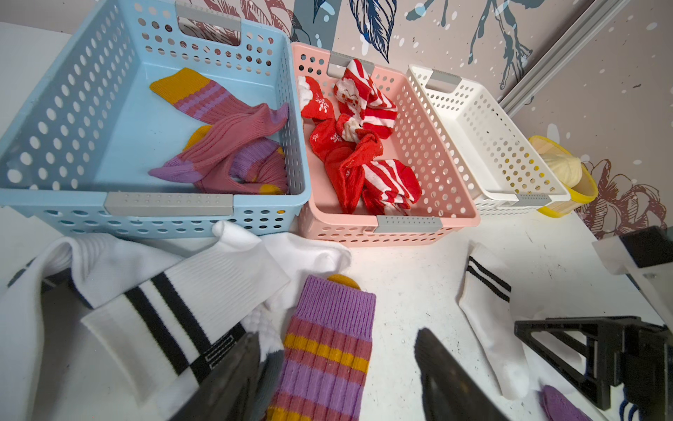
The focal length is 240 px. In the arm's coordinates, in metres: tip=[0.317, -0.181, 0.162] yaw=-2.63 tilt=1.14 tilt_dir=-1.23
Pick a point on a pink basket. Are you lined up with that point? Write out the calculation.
Pink basket: at (389, 230)
Spot straight below the gripper: (284, 366)
Error right in the picture ≈ 0.082 m
Error up in the picture ≈ 0.104 m
Picture right, in the arm's axes = (cos(yaw), sin(yaw)) = (cos(-2.63), sin(-2.63)) = (-0.872, -0.490)
Picture up, in the arm's axes = (-sin(yaw), cos(yaw)) = (0.490, -0.872)
Move = error right · picture right + error up · picture up = 0.082 · (-0.872, -0.490) + 0.104 · (0.490, -0.872) = (-0.021, -0.131) m
New position = tip + move = (0.317, -0.181) + (-0.021, -0.131) = (0.296, -0.312) m
Length of the move = √((-0.021)² + (-0.131)²) = 0.133 m
Lined up (within 0.02 m)? 0.133 ≥ 0.02, so no
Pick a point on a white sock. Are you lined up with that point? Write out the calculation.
White sock: at (484, 299)
Spot straight below the gripper: (284, 366)
Error right in the picture ≈ 0.269 m
Error up in the picture ≈ 0.079 m
Picture right, in the arm's axes = (cos(yaw), sin(yaw)) = (cos(-2.63), sin(-2.63)) = (-0.872, -0.490)
Picture up, in the arm's axes = (-sin(yaw), cos(yaw)) = (0.490, -0.872)
Move = error right · picture right + error up · picture up = 0.269 · (-0.872, -0.490) + 0.079 · (0.490, -0.872) = (-0.196, -0.201) m
New position = tip + move = (0.317, -0.181) + (-0.196, -0.201) = (0.121, -0.382) m
Length of the move = √((-0.196)² + (-0.201)²) = 0.281 m
Lined up (within 0.02 m)? 0.281 ≥ 0.02, so no
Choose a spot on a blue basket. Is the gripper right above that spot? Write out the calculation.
Blue basket: at (94, 129)
Spot straight below the gripper: (284, 366)
Error right in the picture ≈ -0.217 m
Error up in the picture ≈ 0.187 m
Picture right, in the arm's axes = (cos(yaw), sin(yaw)) = (cos(-2.63), sin(-2.63)) = (-0.872, -0.490)
Picture up, in the arm's axes = (-sin(yaw), cos(yaw)) = (0.490, -0.872)
Move = error right · picture right + error up · picture up = -0.217 · (-0.872, -0.490) + 0.187 · (0.490, -0.872) = (0.281, -0.057) m
New position = tip + move = (0.317, -0.181) + (0.281, -0.057) = (0.598, -0.238) m
Length of the move = √(0.281² + (-0.057)²) = 0.287 m
Lined up (within 0.02 m)? 0.287 ≥ 0.02, so no
